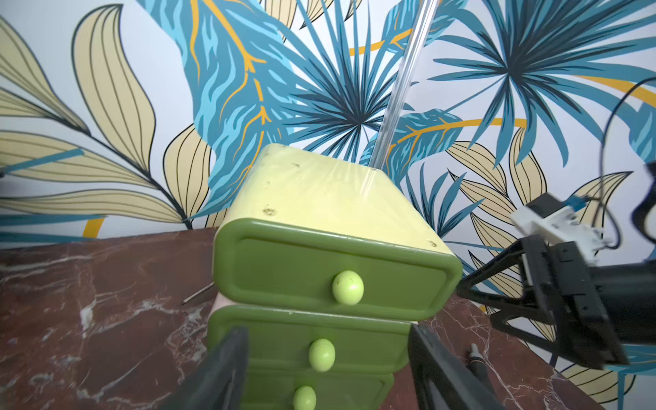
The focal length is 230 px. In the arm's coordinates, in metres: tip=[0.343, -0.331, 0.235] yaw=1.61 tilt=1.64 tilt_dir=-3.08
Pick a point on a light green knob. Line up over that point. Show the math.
Light green knob: pixel (322, 355)
Spot straight below the gripper: below the image
Gap right in the image ≈ 0.027 m
Gap up in the image ≈ 0.064 m
Image right, in the arm's axes = (cos(yaw), sin(yaw)) = (cos(1.61), sin(1.61)) = (-0.039, 0.999)
Image up, in the arm's axes = (-sin(yaw), cos(yaw)) = (-0.999, -0.039)
Move = gap right * image right + gap up * image up = 0.027 * (-0.039, 0.999) + 0.064 * (-0.999, -0.039) = (-0.065, 0.024) m
Target = tip + move = (0.343, -0.331) + (-0.065, 0.024) = (0.278, -0.307) m
Distance to move = sqrt((-0.065)^2 + 0.024^2) = 0.069 m
Lined up already (within 0.02 m)? 0.069 >= 0.02, so no
